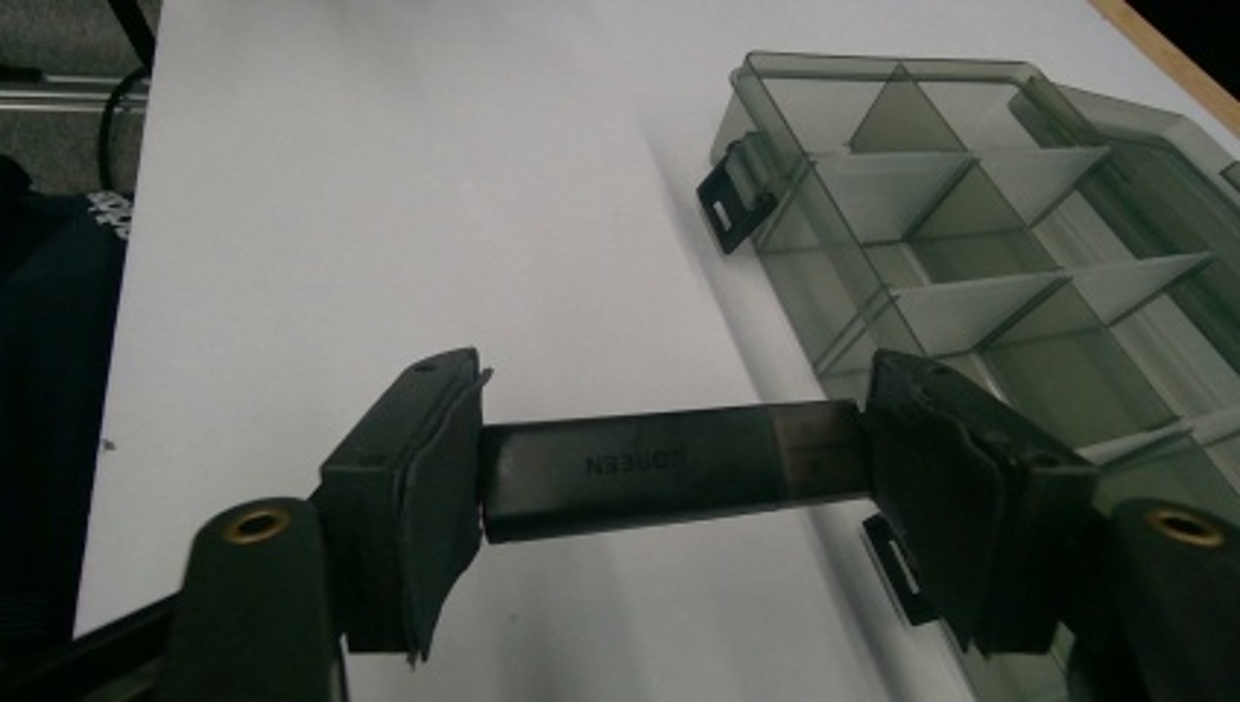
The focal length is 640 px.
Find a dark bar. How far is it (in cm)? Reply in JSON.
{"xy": [583, 475], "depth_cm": 8.1}
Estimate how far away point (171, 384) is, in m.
0.150
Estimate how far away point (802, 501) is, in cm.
8.4
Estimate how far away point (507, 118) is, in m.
0.225
